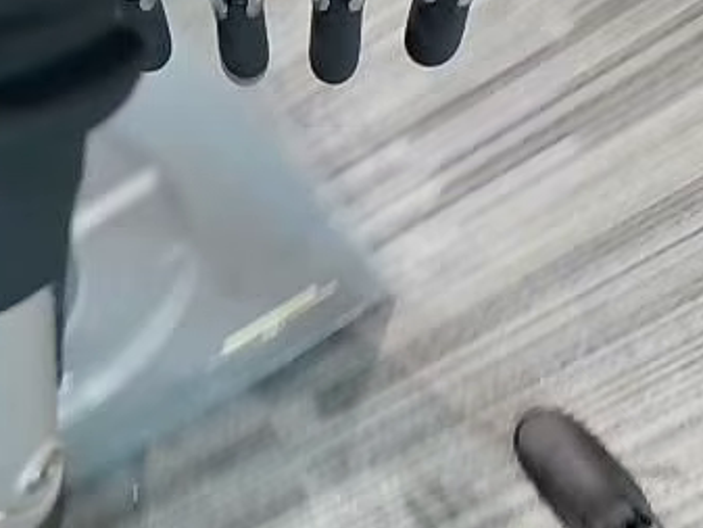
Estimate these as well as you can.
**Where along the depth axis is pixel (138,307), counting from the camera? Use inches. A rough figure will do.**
17 in from the camera.

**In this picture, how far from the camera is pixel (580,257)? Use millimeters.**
628 mm, roughly.

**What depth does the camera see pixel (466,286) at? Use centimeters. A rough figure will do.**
I'd say 64 cm.

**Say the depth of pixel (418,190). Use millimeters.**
Somewhere near 678 mm.

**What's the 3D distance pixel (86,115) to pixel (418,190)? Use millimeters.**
The distance is about 618 mm.

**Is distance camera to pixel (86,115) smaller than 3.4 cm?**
No

